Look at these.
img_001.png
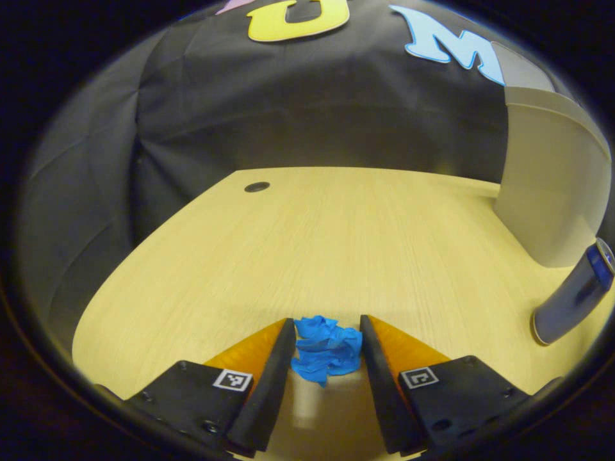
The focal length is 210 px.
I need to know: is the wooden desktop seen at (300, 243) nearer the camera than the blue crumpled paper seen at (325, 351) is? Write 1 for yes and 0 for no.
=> 0
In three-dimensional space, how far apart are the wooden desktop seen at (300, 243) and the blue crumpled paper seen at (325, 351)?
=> It comes to 0.17 m.
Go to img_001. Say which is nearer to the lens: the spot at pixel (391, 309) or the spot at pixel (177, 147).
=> The spot at pixel (391, 309), I think.
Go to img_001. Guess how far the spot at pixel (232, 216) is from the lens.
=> That's 0.35 m.
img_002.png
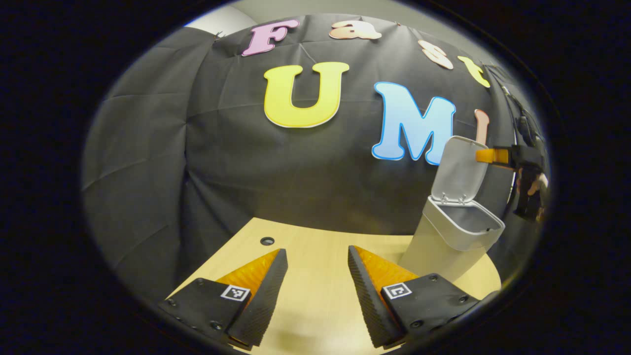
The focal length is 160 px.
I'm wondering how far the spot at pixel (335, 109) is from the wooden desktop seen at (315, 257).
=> Around 0.62 m, point to point.
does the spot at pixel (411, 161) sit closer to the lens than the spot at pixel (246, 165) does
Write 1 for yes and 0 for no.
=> 1
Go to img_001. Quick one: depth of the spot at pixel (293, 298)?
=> 0.19 m.
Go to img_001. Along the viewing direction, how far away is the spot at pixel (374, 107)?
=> It's about 0.39 m away.
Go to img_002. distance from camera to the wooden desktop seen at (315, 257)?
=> The depth is 0.52 m.
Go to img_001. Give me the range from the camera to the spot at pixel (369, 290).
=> Looks like 0.19 m.
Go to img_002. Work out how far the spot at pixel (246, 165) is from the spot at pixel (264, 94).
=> That's roughly 0.36 m.
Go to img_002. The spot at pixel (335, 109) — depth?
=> Maybe 0.52 m.
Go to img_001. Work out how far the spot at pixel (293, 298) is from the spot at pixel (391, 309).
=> They're about 0.10 m apart.
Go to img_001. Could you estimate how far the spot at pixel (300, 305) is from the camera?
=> Its depth is about 0.19 m.
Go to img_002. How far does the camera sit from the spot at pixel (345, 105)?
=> Maybe 0.51 m.
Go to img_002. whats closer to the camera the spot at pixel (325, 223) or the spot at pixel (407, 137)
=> I'd say the spot at pixel (407, 137).
